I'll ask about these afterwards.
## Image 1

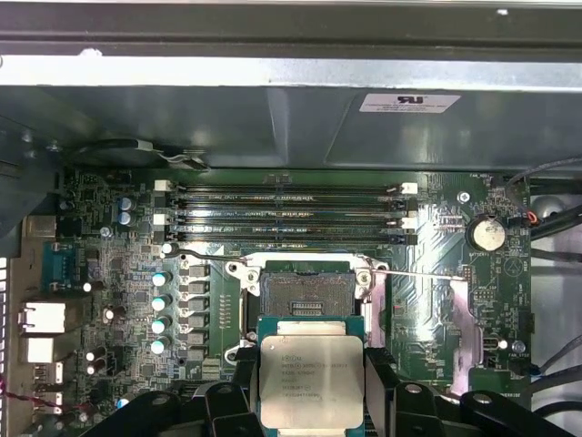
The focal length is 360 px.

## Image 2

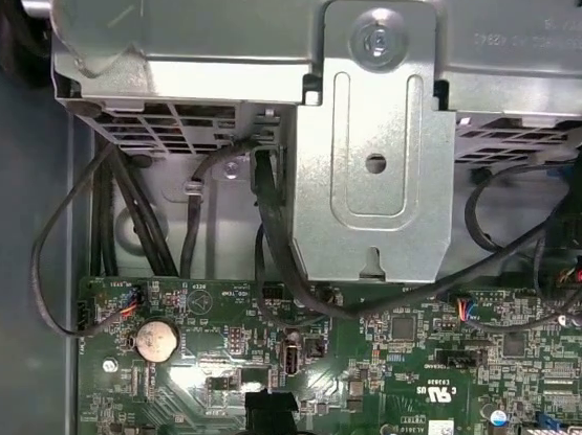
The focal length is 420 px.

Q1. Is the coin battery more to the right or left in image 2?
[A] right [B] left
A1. [B]

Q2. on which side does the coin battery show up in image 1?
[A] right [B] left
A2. [A]

